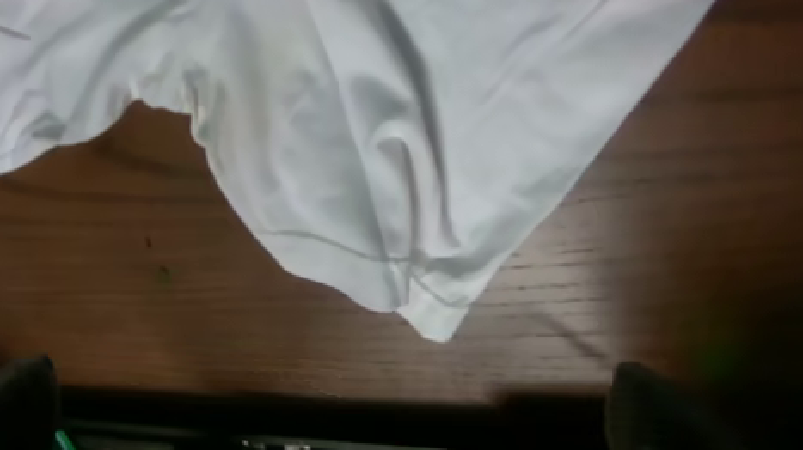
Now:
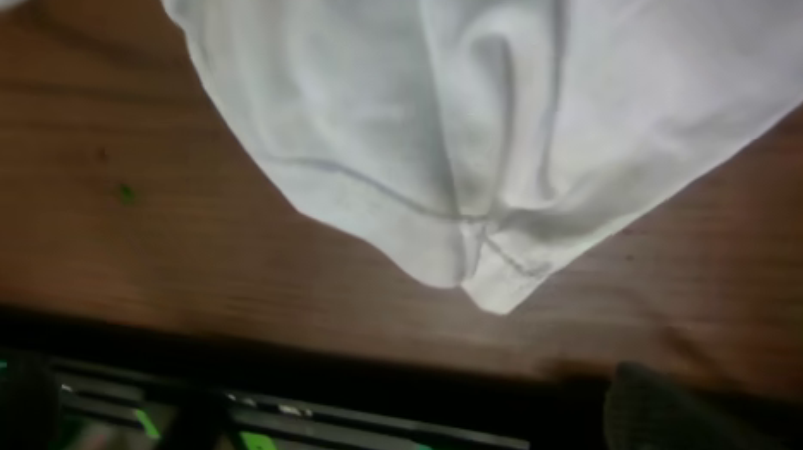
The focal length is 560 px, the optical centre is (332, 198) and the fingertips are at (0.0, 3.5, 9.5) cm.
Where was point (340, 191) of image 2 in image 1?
[311, 251]
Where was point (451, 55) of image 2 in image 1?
[368, 153]
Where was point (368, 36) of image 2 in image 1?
[319, 146]
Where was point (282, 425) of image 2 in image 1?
out of view
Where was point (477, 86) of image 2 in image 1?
[384, 170]
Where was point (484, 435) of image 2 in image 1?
out of view
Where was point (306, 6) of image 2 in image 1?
[280, 129]
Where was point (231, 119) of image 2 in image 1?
[237, 206]
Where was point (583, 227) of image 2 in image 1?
[480, 263]
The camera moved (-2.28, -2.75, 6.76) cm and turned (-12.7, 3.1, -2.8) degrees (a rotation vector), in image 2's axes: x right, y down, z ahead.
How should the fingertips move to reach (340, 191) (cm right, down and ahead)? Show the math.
Same point in image 1: (311, 251)
Lens distortion: small
Corrected for the turn = (311, 251) rotated by (12.7, -3.1, 2.8) degrees = (281, 124)
Parallax in y = 124 - 191 = -67 px
Pixels from centre = 124 - 198 = -74 px
Depth = (focal length * move down - pixels from centre * move ahead) / parallax = (560 * (-2.75) - (-74) * 6.76) / (-67) = (-1540 - (-500.24)) / (-67) = -1039.76 / (-67) = 15.5 cm
Right of the camera = (x - centre x) * depth / focal length = (340 - 332) * 15.5 / 560 = 0.2 cm
Down from the camera = (y - centre y) * depth / focal length = (191 - 198) * 15.5 / 560 = -0.2 cm
From the fingertips = (right, down, depth) - fingertips = (0.2, -0.2, 15.5) - (0.0, 3.5, 9.5) = (0.2, -3.7, 6.0) cm
Between the fingers? no
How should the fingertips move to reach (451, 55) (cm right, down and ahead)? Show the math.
Same point in image 1: (368, 153)
Lens distortion: small
Corrected for the turn = (368, 153) rotated by (12.7, -3.1, 2.8) degrees = (344, 25)
Parallax in x = 344 - 451 = -107 px
Pixels from centre = 344 - 332 = 12 px
Depth = (focal length * move right - pixels from centre * move ahead) / parallax = (560 * (-2.28) - 12 * 6.76) / (-107) = (-1276.8 - 81.12) / (-107) = -1357.92 / (-107) = 12.7 cm
Right of the camera = (x - centre x) * depth / focal length = (451 - 332) * 12.7 / 560 = 2.7 cm
Down from the camera = (y - centre y) * depth / focal length = (55 - 198) * 12.7 / 560 = -3.2 cm
From the fingertips = (right, down, depth) - fingertips = (2.7, -3.2, 12.7) - (0.0, 3.5, 9.5) = (2.7, -6.7, 3.2) cm
Between the fingers? no
